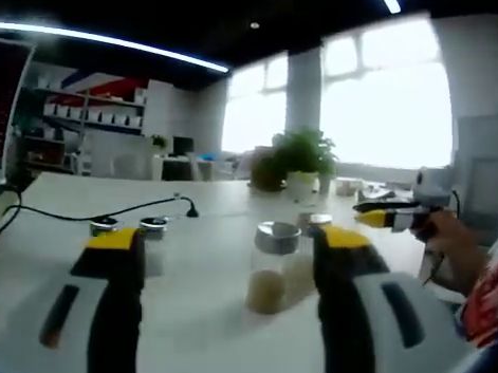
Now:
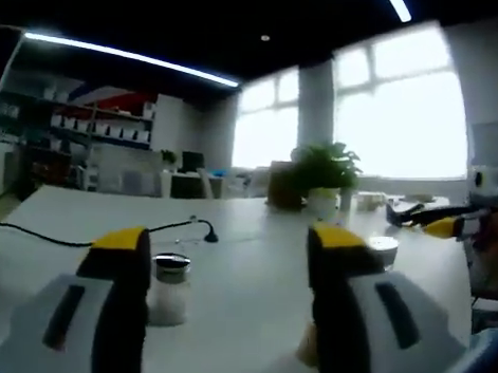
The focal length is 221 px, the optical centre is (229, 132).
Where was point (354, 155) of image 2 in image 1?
[331, 142]
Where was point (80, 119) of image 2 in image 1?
[73, 107]
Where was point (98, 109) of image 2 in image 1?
[91, 96]
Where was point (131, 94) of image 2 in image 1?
[123, 80]
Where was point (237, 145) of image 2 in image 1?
[226, 129]
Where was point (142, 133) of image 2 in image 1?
[133, 119]
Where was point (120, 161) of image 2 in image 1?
[112, 147]
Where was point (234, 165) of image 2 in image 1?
[223, 149]
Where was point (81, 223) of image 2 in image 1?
[82, 203]
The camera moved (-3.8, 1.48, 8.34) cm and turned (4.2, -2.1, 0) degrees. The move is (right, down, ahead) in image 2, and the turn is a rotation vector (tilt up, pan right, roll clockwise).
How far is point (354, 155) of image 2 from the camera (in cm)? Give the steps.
Match in image 1: (331, 142)
Lens distortion: too large to triangulate
Depth: about 93.4 cm
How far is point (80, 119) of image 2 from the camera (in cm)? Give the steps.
Match in image 1: (73, 107)
Lens distortion: too large to triangulate
Depth: about 401.3 cm
